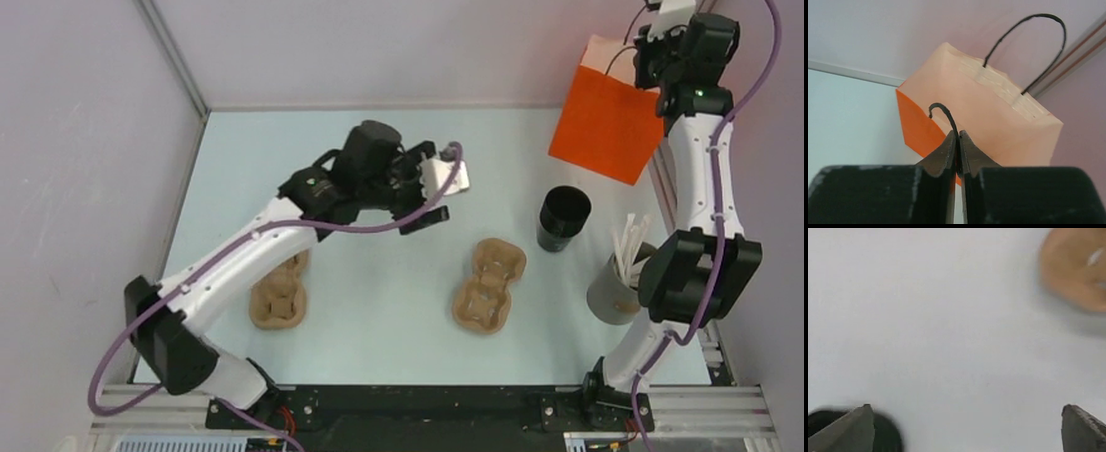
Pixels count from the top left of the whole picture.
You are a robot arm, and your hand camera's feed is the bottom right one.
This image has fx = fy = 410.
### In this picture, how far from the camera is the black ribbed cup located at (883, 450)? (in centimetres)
Roughly 40.6 cm.

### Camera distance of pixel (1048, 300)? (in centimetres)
Pixel (1048, 300) sits about 40.0 cm away.

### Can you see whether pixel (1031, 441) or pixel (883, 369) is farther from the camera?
Pixel (883, 369), by depth.

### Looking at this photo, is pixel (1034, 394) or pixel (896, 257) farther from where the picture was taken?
Pixel (896, 257), by depth.

